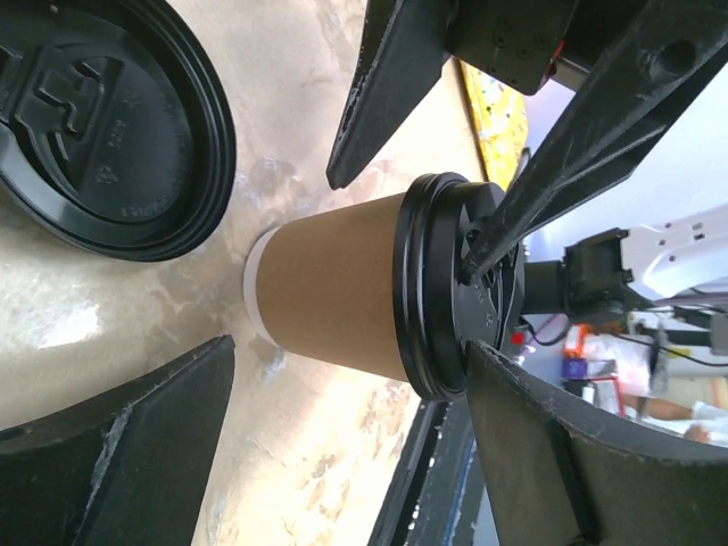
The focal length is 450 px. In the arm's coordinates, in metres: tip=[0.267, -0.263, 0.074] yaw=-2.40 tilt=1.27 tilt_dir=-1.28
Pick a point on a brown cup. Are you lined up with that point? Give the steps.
Brown cup: pixel (316, 284)
Spot straight below the gripper: (346, 349)
Offset right in the image ≈ 0.003 m
Offset up in the image ≈ 0.023 m
Image right, in the arm's axes = (cos(yaw), sin(yaw)) = (cos(-2.40), sin(-2.40)) = (-0.737, -0.675)
Image up, in the arm's axes = (-sin(yaw), cos(yaw)) = (0.675, -0.737)
Move = offset right × image right + offset up × image up = 0.003 × (-0.737, -0.675) + 0.023 × (0.675, -0.737) = (0.013, -0.019) m
Target = tip + move = (0.267, -0.263) + (0.013, -0.019) = (0.280, -0.282) m
Length of the move = √(0.013² + (-0.019)²) = 0.023 m
Lined up (within 0.02 m)? 0.023 ≥ 0.02, so no
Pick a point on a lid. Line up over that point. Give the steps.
Lid: pixel (117, 133)
Spot straight below the gripper: (346, 349)
Offset right in the image ≈ -0.054 m
Offset up in the image ≈ 0.071 m
Image right, in the arm's axes = (cos(yaw), sin(yaw)) = (cos(-2.40), sin(-2.40)) = (-0.737, -0.675)
Image up, in the arm's axes = (-sin(yaw), cos(yaw)) = (0.675, -0.737)
Move = offset right × image right + offset up × image up = -0.054 × (-0.737, -0.675) + 0.071 × (0.675, -0.737) = (0.088, -0.016) m
Target = tip + move = (0.267, -0.263) + (0.088, -0.016) = (0.355, -0.279) m
Length of the move = √(0.088² + (-0.016)²) = 0.089 m
Lined up to begin with (within 0.02 m)? 0.089 ≥ 0.02, so no
